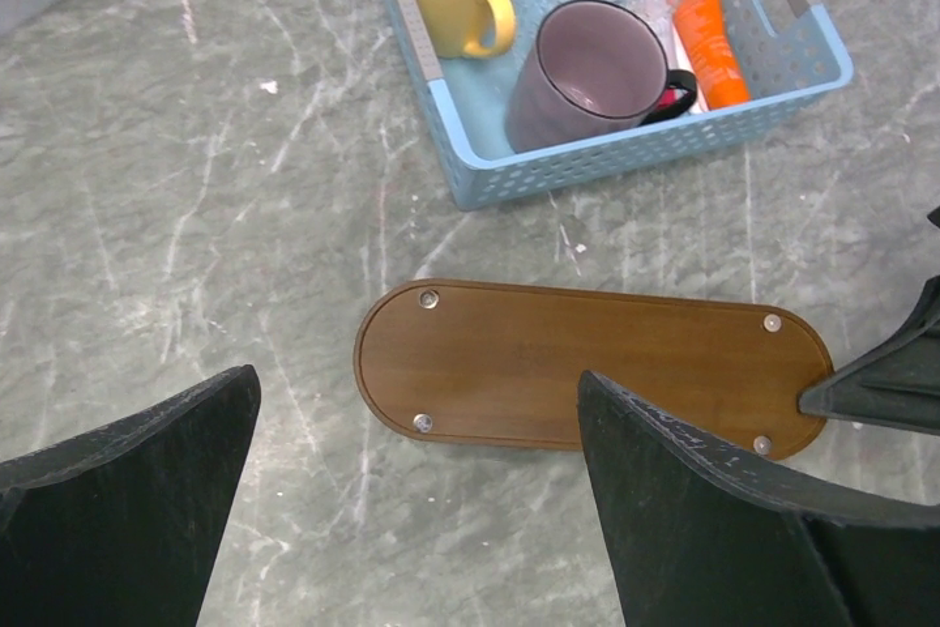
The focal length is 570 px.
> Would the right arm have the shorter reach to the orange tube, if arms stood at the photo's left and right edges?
Yes.
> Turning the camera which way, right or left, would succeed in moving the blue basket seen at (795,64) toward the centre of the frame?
Right.
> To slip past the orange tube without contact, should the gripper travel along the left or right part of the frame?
Left.
